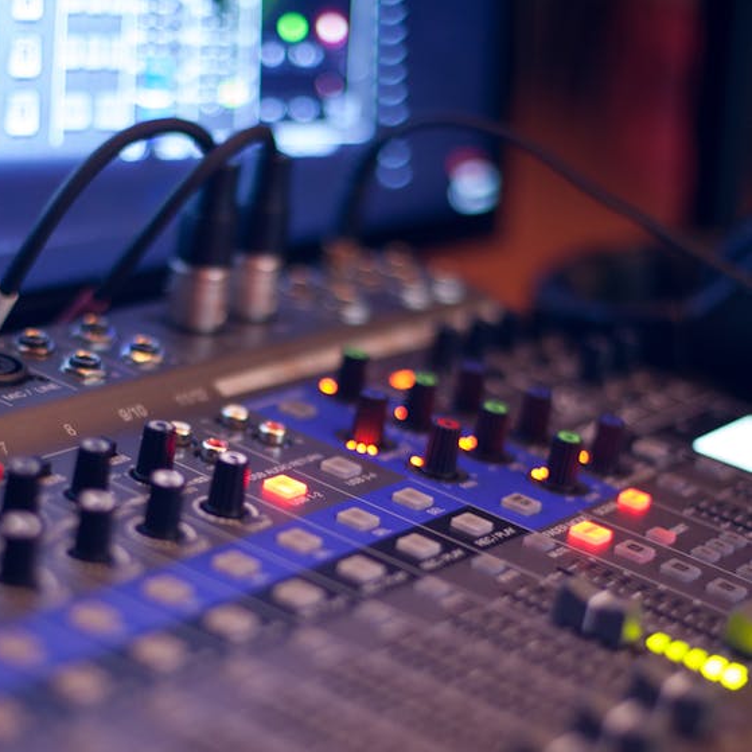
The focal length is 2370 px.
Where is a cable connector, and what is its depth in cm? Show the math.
Pixel: (205, 257)
Edges: (190, 331), (222, 167)
Apparent size = sqrt((222 - 190)^2 + (331 - 167)^2) = 167 px
True size: about 5.4 cm
Distance from the camera = focal length * true size / apparent size = 2370 * 5.4 / 167 = 76.6 cm
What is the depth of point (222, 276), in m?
0.760
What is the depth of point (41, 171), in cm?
76.6
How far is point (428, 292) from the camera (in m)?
0.845
